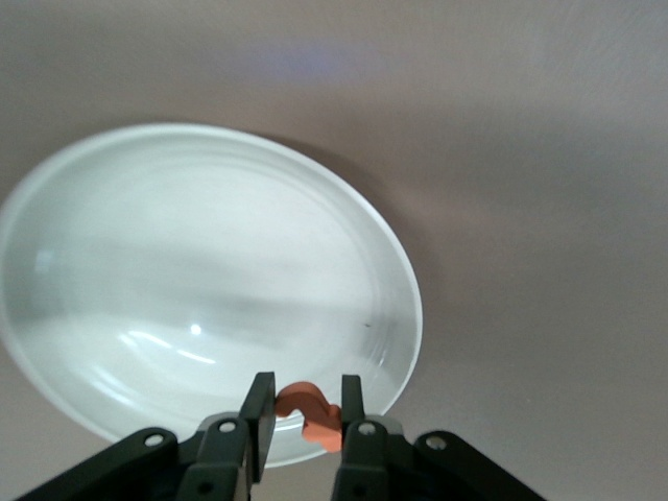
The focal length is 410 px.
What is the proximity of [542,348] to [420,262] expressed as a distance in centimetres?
9.4

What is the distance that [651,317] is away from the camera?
0.22 m

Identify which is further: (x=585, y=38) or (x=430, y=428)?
(x=430, y=428)

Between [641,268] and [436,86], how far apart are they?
0.14 meters

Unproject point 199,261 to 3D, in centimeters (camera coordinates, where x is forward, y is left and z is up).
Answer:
(19.9, 6.7, -0.5)

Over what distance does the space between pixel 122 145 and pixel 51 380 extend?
0.14m

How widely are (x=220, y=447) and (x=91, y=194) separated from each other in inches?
5.02

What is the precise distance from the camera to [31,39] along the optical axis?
156 mm

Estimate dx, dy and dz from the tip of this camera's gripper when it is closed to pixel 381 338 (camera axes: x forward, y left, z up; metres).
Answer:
(0.050, -0.035, 0.014)

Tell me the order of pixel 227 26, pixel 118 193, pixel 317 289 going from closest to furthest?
1. pixel 227 26
2. pixel 118 193
3. pixel 317 289

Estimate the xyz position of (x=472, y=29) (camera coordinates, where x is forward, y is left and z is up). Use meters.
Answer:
(0.156, -0.053, 0.087)

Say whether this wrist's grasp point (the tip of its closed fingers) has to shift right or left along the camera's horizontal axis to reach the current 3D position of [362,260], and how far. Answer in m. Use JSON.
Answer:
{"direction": "right", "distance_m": 0.023}

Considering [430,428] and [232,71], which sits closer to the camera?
[232,71]

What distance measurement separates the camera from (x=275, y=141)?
0.17 meters

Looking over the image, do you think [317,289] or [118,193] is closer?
[118,193]

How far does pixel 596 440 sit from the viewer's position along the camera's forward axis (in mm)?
266

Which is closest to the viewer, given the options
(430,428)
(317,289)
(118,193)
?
(118,193)

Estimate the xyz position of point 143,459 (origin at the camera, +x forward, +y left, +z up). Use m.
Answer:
(0.102, 0.049, -0.053)

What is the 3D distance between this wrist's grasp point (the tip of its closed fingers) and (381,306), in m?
0.06

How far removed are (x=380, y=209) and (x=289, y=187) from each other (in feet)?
0.14

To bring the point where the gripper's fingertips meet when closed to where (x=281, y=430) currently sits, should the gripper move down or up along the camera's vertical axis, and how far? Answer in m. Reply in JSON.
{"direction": "down", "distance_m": 0.048}

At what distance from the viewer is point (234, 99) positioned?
16.7 centimetres

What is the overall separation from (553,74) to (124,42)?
0.17 m

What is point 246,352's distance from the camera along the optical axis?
22.5 centimetres

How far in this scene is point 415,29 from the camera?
0.513 ft

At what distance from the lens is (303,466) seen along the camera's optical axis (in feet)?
0.90

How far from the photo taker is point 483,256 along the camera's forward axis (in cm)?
20.2
